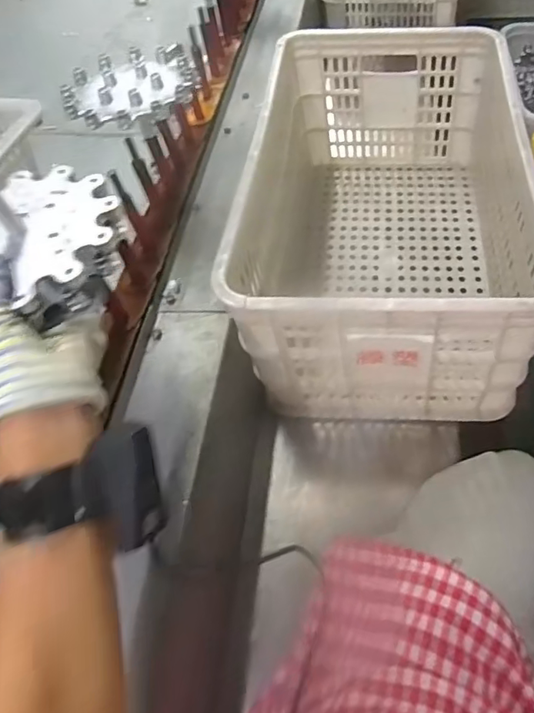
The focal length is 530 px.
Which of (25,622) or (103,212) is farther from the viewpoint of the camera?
(103,212)

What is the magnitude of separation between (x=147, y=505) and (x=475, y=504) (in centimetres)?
38.1

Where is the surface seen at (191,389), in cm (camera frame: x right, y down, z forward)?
(-7.5, 2.6, 61.0)

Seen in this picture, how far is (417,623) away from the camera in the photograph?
0.524 metres

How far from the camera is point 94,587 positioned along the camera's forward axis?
1.229ft

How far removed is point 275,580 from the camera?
2.258 ft

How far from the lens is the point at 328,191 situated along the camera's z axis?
93.2cm

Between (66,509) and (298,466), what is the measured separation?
399mm

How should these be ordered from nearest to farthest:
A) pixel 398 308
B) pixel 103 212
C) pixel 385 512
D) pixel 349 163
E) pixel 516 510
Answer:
1. pixel 103 212
2. pixel 398 308
3. pixel 516 510
4. pixel 385 512
5. pixel 349 163

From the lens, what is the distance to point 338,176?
3.094 ft

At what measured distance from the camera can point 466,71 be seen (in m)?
0.743

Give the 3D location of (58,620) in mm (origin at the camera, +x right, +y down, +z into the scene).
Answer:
(-108, 135, 363)

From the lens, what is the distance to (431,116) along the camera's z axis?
824 millimetres

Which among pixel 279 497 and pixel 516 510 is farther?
pixel 279 497

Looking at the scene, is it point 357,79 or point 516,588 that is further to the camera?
point 357,79

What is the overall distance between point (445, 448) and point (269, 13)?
0.876 meters

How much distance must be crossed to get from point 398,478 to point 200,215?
0.431m

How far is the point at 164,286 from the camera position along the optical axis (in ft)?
2.200

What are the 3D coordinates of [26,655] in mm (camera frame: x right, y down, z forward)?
(-120, 147, 355)

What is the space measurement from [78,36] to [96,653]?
1.059 metres

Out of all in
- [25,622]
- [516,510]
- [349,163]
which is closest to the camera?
[25,622]

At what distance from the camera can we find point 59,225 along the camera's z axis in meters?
0.447

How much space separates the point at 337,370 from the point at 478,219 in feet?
1.393
